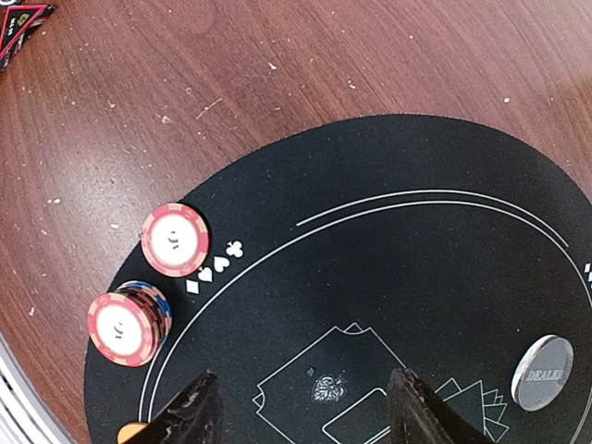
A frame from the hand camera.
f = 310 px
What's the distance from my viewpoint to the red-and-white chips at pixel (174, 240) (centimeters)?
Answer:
Roughly 15.9cm
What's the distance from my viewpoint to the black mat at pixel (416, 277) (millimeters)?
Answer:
Roughly 169mm
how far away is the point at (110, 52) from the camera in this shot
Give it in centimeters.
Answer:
Roughly 16.3cm
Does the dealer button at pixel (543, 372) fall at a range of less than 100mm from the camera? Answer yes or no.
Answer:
No
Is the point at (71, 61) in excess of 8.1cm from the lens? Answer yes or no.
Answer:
Yes
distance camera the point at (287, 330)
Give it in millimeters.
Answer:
Roughly 165mm
